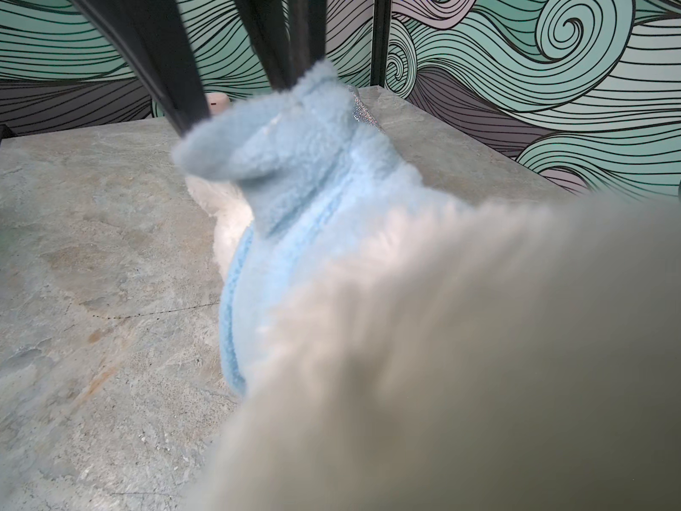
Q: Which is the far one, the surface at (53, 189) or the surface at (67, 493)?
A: surface at (53, 189)
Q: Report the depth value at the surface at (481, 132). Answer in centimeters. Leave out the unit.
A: 56.7
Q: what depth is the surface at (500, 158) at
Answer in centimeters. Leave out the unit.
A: 49.0
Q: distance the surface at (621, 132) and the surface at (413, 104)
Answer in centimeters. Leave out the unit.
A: 40.5
